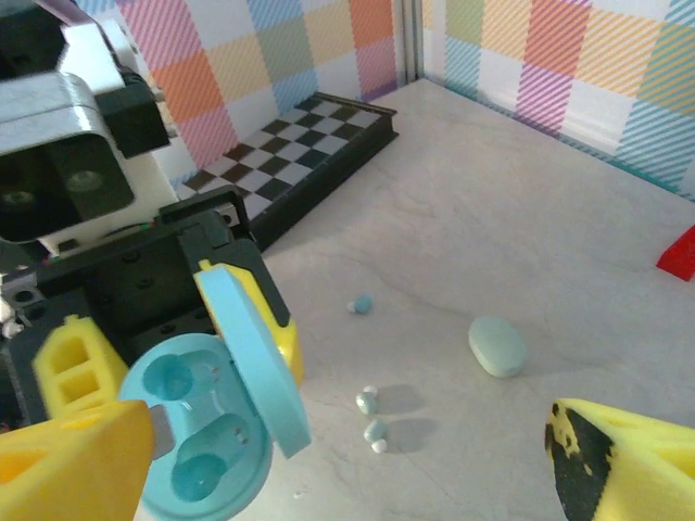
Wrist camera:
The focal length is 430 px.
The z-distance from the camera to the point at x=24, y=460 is 7.1 cm.
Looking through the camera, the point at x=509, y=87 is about 67.9 cm away.
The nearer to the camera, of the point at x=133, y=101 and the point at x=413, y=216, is the point at x=133, y=101.
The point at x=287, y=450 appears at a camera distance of 10.5 cm.
